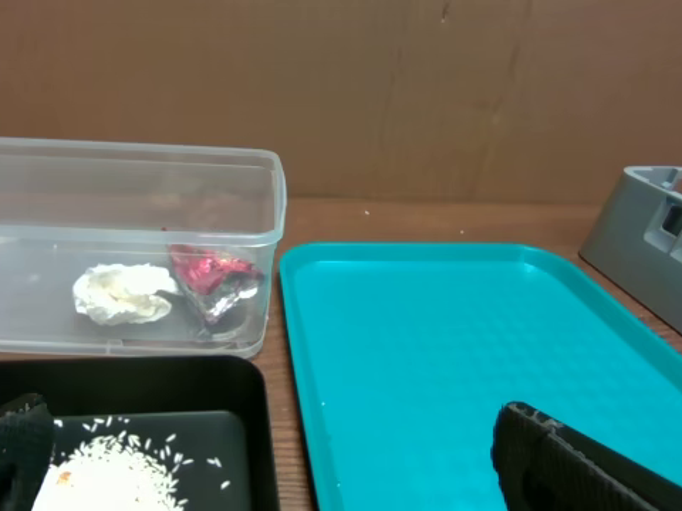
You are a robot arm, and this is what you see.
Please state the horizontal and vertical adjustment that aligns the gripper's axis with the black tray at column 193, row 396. 2.0 in left, 5.4 in down
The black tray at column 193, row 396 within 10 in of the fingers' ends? yes
